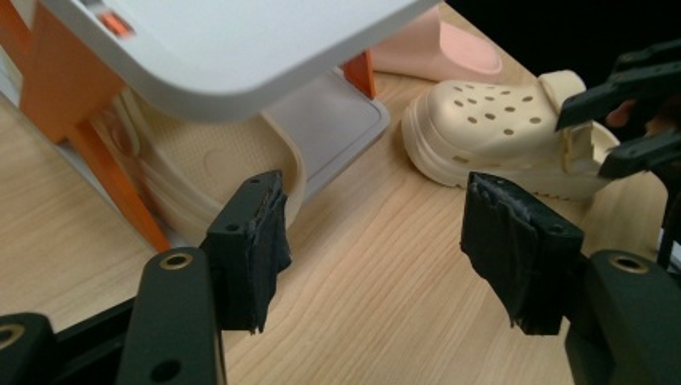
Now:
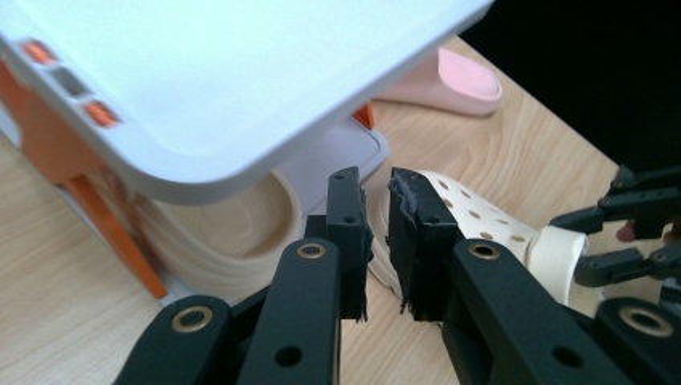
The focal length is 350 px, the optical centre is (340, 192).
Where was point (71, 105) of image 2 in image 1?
[85, 11]
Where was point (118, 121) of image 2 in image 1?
[133, 32]
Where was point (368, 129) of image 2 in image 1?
[369, 98]
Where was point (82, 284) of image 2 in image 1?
[86, 242]
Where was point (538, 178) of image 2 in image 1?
hidden
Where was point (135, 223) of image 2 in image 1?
[139, 179]
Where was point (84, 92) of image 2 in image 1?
[97, 3]
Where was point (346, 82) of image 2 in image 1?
[357, 16]
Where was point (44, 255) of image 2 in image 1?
[47, 214]
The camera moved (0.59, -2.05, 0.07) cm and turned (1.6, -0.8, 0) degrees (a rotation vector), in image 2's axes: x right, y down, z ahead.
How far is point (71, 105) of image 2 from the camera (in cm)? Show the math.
Same point in image 1: (85, 11)
Lens distortion: small
Without the rotation = (85, 11) rotated by (-1.6, 0.8, 0) degrees = (96, 25)
Shift in y = 25 - 105 = -80 px
Pixels from centre = 25 - 192 = -167 px
Depth = (focal length * move down - pixels from centre * move ahead) / shift = (350 * (-2.05) - (-167) * 0.07) / (-80) = (-717.5 - (-11.69)) / (-80) = -705.81 / (-80) = 8.8 cm
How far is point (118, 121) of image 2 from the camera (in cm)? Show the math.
Same point in image 1: (133, 32)
Lens distortion: small
Without the rotation = (133, 32) rotated by (-1.6, 0.8, 0) degrees = (142, 45)
Shift in y = 45 - 121 = -76 px
Pixels from centre = 45 - 192 = -147 px
Depth = (focal length * move down - pixels from centre * move ahead) / shift = (350 * (-2.05) - (-147) * 0.07) / (-76) = (-717.5 - (-10.29)) / (-76) = -707.21 / (-76) = 9.3 cm
